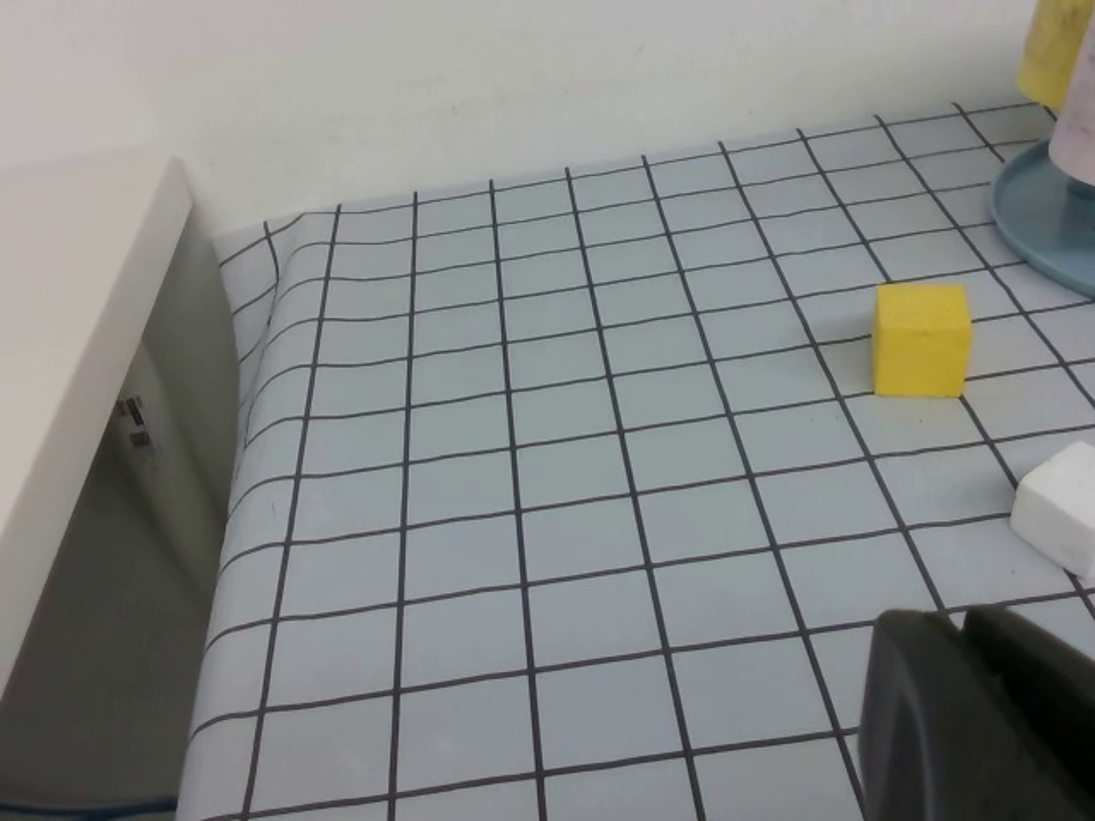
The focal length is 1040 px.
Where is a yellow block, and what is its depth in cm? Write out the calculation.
Location: (921, 320)
Endpoints: (922, 284), (922, 395)
Span in pixels = 395 − 284 = 111 px
True span ≈ 5.0 cm
Distance from the camera = focal length × true span ÷ span in pixels = 1040 × 5.0 ÷ 111 = 46.8 cm
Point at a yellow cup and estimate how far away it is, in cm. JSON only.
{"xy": [1058, 24], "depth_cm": 52.1}
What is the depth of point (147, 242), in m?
0.603
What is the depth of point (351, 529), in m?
0.455
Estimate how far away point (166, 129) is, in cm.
66.2
